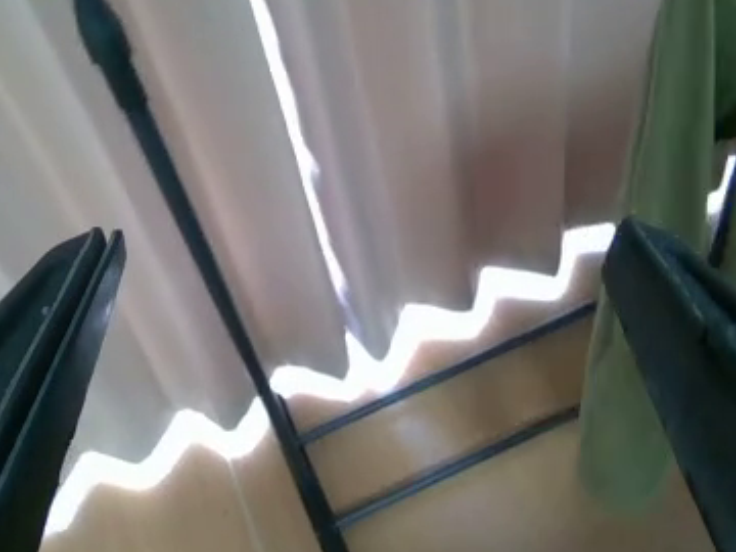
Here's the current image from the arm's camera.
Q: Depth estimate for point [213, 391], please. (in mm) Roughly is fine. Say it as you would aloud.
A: One thousand fifty-one millimetres
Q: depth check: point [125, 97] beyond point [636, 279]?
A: Yes
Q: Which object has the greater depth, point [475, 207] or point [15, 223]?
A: Point [475, 207]
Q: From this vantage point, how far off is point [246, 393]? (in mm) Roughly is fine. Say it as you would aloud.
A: One thousand one hundred sixteen millimetres
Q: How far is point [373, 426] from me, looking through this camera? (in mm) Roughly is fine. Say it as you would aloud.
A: One thousand eighty-six millimetres
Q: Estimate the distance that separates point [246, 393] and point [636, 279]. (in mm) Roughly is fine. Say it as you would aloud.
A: One thousand eighteen millimetres
